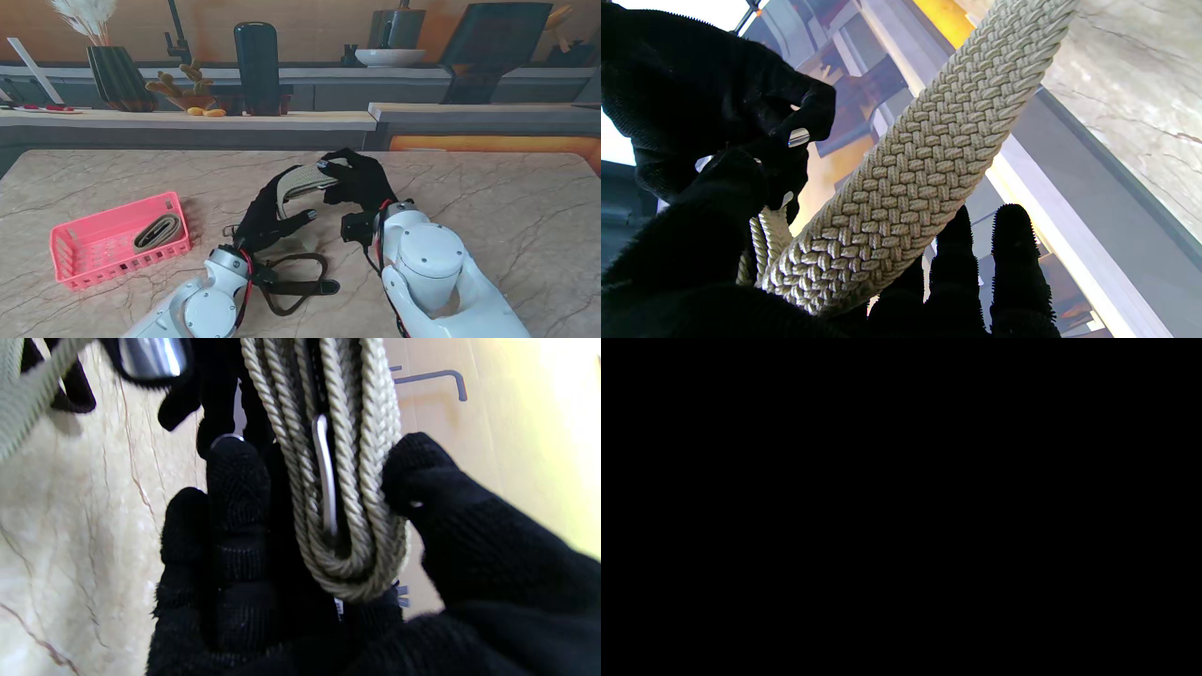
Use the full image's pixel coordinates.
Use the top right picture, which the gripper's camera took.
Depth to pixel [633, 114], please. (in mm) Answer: 140 mm.
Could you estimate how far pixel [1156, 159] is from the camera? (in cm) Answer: 26.3 cm.
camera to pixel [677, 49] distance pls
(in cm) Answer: 13.4 cm.
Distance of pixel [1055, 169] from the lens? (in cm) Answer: 37.6 cm.
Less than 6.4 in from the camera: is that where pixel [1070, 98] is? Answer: Nope.
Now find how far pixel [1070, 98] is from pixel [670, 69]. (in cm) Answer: 42.8 cm.
